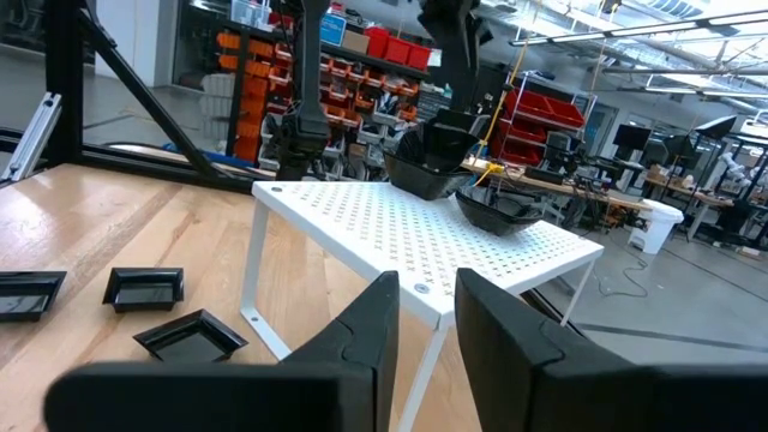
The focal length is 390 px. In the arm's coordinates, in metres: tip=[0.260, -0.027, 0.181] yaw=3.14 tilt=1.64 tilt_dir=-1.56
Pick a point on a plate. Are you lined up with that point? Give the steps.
Plate: pixel (435, 151)
Going straight down, the gripper lands: below the picture
Offset right in the picture ≈ 0.050 m
Offset up in the picture ≈ 0.375 m
Picture right, in the arm's axes = (cos(yaw), sin(yaw)) = (cos(3.14), sin(3.14)) = (-1.000, 0.002)
Picture up, in the arm's axes = (-sin(yaw), cos(yaw)) = (-0.002, -1.000)
Move = offset right × picture right + offset up × picture up = 0.050 × (-1.000, 0.002) + 0.375 × (-0.002, -1.000) = (-0.051, -0.375) m
New position = tip + move = (0.260, -0.027) + (-0.051, -0.375) = (0.209, -0.402) m
Length of the move = √((-0.051)² + (-0.375)²) = 0.378 m
Lined up (within 0.02 m)? 0.378 ≥ 0.02, so no
